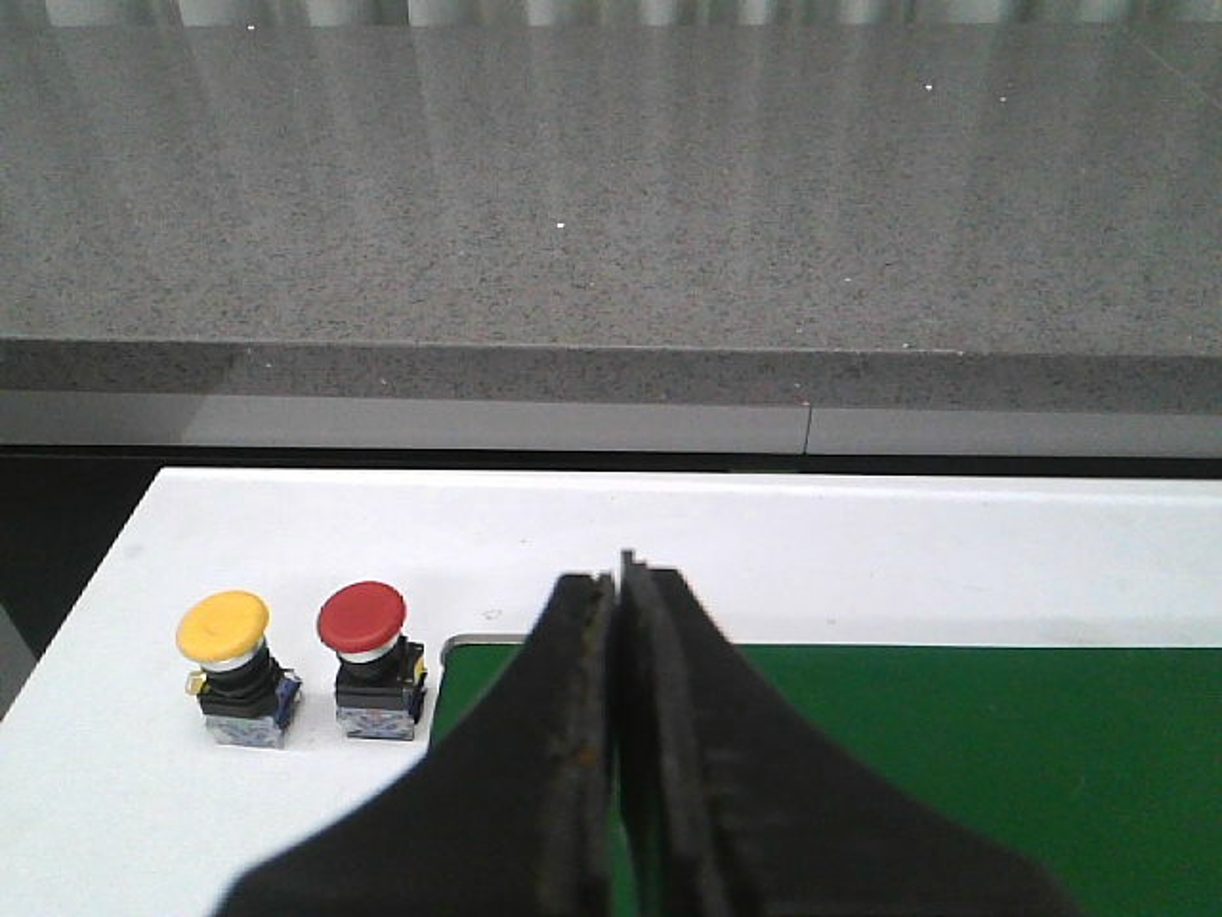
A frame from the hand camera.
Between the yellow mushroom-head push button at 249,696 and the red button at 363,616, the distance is 6.9 centimetres.
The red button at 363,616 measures 3.8 centimetres across.
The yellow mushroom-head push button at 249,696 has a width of 3.9 centimetres.
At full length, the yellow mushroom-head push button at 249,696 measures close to 7.9 centimetres.
